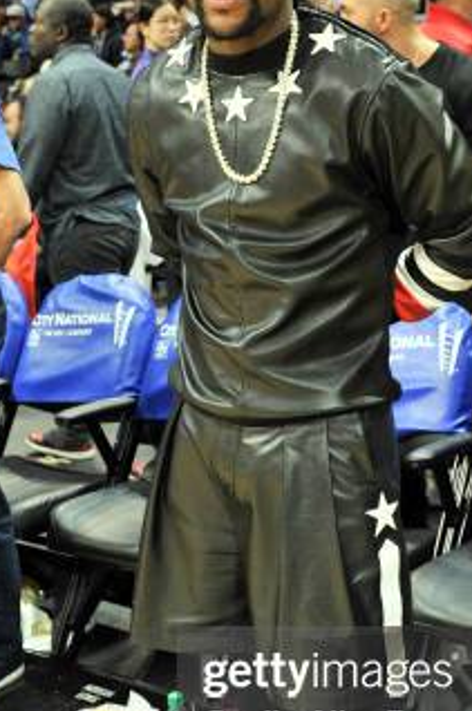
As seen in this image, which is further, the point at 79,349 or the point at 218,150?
the point at 79,349

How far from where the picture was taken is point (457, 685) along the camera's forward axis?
8.84 ft

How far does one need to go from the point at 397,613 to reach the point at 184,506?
1.20 ft

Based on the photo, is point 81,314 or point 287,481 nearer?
point 287,481

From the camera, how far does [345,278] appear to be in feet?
6.10

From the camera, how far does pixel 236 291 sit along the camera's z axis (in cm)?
189

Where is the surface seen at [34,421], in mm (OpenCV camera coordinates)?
(-826, 273, 5354)

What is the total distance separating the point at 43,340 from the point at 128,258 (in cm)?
121

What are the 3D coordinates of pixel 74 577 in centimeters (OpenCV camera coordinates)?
(-40, 56, 323)

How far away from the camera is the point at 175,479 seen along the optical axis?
6.59 feet

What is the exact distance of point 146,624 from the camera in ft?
6.70

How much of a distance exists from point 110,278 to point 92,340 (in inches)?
8.1

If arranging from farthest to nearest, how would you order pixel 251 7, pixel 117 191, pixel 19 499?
pixel 117 191 → pixel 19 499 → pixel 251 7

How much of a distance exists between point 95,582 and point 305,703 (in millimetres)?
1305

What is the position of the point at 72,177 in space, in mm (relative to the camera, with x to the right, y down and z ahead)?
(-574, -622, 4663)

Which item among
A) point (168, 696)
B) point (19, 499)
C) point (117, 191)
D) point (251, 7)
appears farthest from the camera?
point (117, 191)

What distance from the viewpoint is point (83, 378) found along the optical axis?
3.66 m

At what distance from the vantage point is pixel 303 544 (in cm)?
185

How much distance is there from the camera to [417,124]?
71.0 inches

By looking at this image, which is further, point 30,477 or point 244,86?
point 30,477

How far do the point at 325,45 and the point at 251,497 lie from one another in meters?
0.65

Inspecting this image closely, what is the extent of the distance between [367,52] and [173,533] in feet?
2.53

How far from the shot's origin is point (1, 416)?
3813 mm
